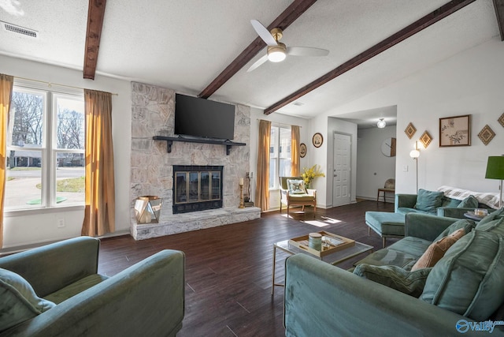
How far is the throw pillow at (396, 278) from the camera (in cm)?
111.5
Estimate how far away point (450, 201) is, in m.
3.701
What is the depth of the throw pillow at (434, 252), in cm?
139.2
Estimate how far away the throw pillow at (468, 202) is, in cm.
325.2
